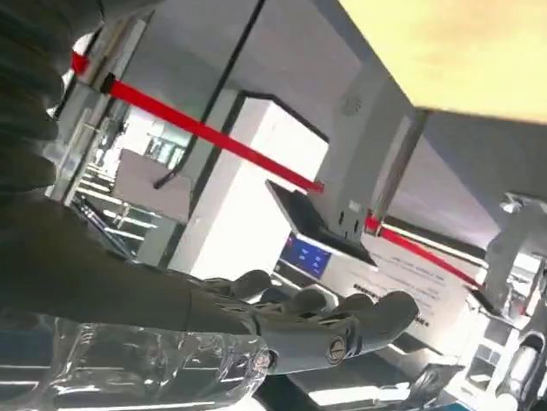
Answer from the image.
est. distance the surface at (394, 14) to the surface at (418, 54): 0.2 feet.
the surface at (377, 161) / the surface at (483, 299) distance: 7.2 feet.
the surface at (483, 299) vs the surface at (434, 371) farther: The surface at (434, 371).
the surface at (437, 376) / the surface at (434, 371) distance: 0.4 feet.
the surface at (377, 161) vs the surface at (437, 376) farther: The surface at (437, 376).
